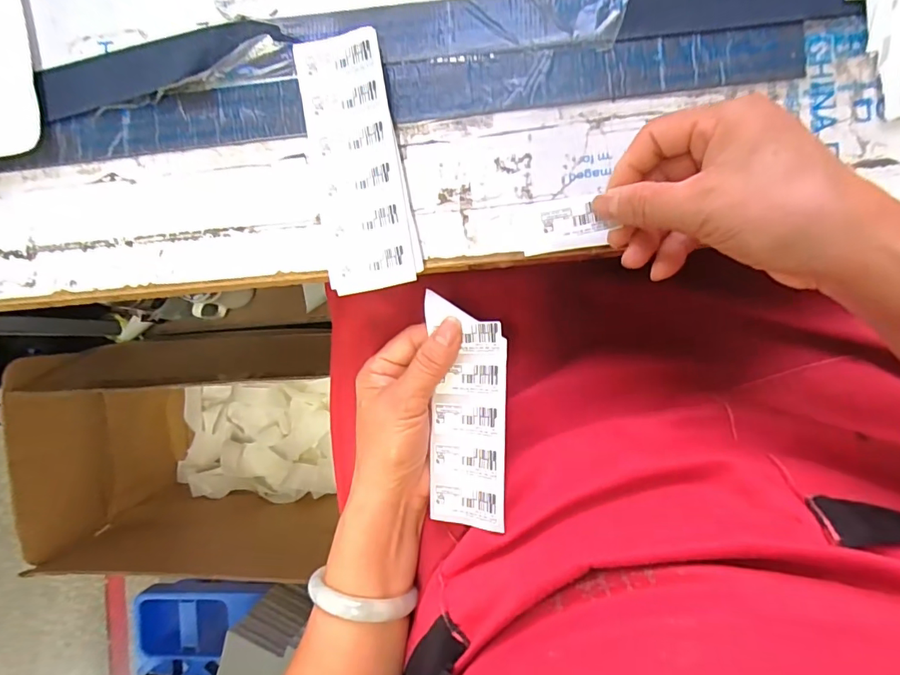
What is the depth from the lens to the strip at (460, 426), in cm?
29.5
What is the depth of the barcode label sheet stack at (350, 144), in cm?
30.1
